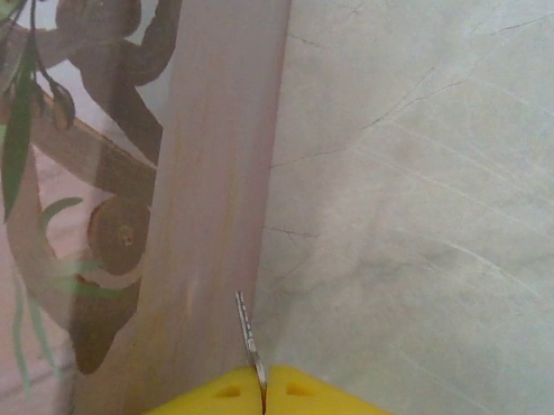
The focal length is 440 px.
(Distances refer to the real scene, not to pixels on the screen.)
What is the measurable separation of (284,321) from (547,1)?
120mm

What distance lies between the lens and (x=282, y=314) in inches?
5.39

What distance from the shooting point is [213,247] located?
108 mm

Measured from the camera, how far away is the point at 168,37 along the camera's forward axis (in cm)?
8.0

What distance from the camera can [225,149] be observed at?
11.1cm

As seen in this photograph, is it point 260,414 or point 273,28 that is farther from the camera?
point 273,28

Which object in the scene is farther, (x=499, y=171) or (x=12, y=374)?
(x=499, y=171)

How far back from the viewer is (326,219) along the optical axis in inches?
5.43

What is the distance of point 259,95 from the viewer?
13.1 centimetres

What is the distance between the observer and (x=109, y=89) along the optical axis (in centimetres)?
6.5

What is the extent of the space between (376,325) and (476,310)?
1.08 inches

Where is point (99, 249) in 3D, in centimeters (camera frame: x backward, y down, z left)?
(-6.5, 0.6, 2.7)

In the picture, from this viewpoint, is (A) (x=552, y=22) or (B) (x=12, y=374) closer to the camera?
(B) (x=12, y=374)

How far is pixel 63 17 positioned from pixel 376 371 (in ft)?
0.378

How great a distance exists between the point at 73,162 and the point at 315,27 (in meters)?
0.109

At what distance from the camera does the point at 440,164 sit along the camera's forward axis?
132mm

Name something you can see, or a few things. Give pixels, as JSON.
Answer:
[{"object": "thin silvery key", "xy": [248, 334]}]

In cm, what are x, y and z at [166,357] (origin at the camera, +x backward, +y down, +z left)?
(-8.7, 3.0, 2.2)
